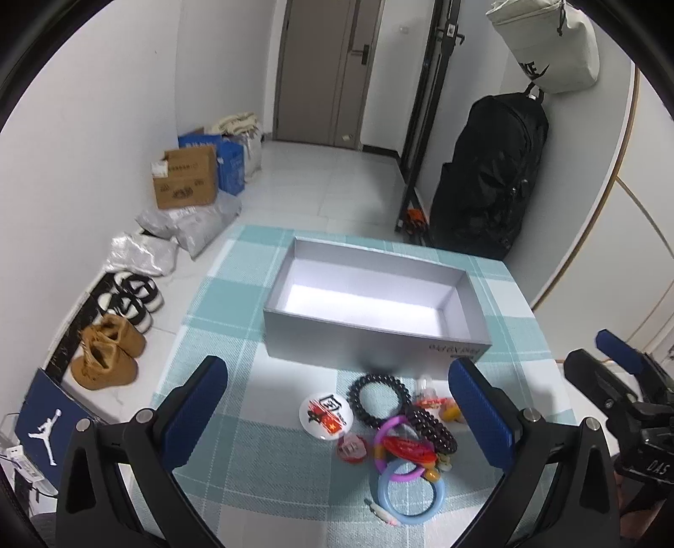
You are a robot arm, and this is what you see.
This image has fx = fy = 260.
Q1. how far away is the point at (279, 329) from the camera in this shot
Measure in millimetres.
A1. 189

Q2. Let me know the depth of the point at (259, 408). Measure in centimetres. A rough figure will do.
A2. 18

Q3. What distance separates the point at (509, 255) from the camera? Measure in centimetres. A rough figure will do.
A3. 54

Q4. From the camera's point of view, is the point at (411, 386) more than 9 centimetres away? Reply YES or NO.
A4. YES.

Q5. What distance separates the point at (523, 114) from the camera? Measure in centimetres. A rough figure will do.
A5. 33

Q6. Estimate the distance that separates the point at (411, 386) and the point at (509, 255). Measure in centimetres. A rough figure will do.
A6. 51

